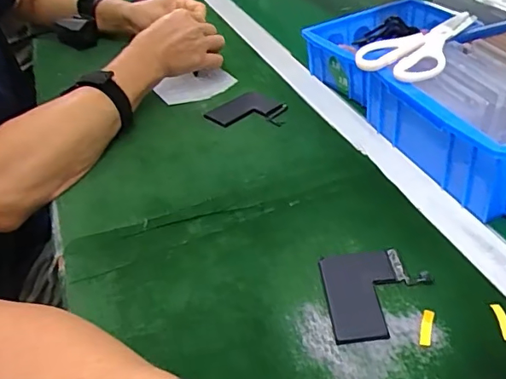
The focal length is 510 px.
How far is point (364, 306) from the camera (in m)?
0.378
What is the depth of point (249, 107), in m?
0.593
